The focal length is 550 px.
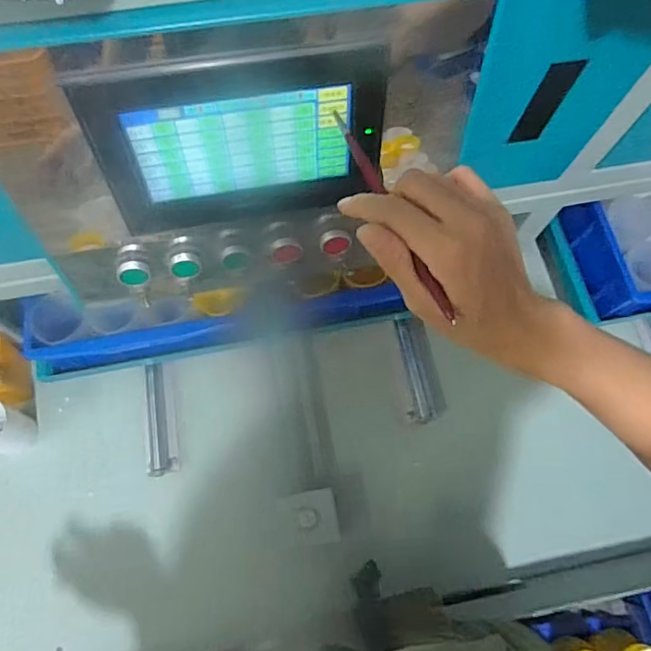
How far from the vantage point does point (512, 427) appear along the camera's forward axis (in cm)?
74.8

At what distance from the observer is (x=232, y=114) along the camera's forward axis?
35.9cm

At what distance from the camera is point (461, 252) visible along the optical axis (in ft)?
1.003

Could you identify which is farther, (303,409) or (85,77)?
(303,409)

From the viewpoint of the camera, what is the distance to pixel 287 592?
0.678 metres

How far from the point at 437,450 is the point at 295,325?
0.823 ft

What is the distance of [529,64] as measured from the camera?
1.316ft

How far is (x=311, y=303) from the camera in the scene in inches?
29.91

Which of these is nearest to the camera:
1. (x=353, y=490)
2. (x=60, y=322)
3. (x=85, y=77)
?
(x=85, y=77)

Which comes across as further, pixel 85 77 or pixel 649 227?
pixel 649 227

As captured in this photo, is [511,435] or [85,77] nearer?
[85,77]

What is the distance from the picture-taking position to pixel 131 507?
29.08 inches

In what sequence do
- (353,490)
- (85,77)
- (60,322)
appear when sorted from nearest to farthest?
(85,77)
(60,322)
(353,490)

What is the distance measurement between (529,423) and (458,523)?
0.157 m

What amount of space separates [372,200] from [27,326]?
497mm

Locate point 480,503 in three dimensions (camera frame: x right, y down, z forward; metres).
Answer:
(0.199, 0.222, 0.750)

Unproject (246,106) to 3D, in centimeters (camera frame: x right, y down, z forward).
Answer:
(-5.3, -14.9, 35.6)

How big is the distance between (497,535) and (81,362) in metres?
0.564

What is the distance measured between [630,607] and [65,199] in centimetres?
124.2

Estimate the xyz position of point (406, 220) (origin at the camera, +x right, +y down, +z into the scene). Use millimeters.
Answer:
(47, -63, 316)

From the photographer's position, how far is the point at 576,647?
73.6cm

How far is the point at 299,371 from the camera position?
769 millimetres

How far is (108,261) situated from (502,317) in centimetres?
32.8
